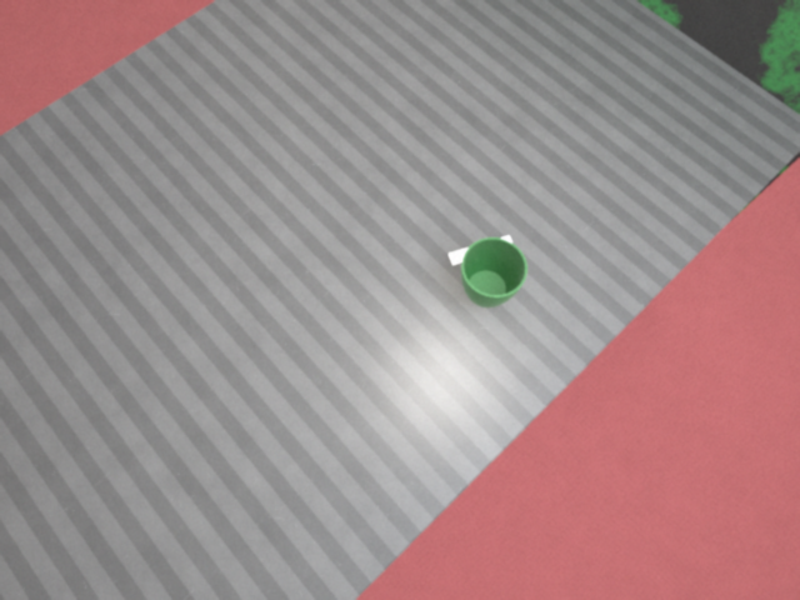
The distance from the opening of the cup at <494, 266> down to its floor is 3 in.
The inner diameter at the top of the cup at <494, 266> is 3 in.
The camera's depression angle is 69 deg.
